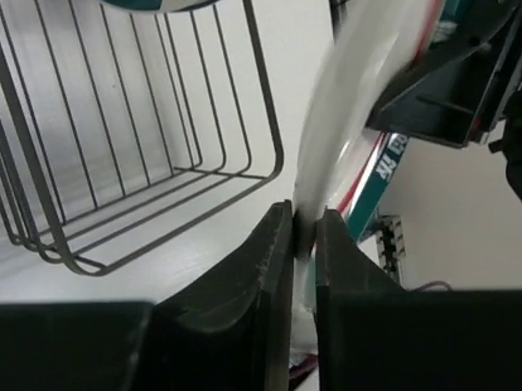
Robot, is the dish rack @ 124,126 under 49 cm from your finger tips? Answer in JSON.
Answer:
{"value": true}
